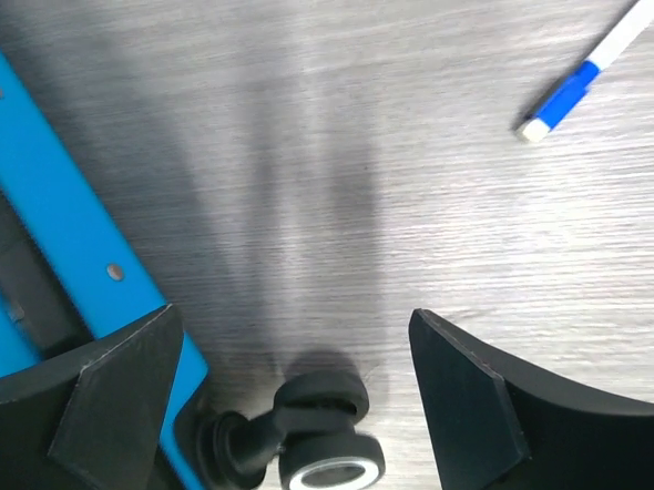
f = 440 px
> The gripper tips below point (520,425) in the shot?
no
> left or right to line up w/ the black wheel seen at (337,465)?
right
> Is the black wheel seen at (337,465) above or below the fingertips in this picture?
below
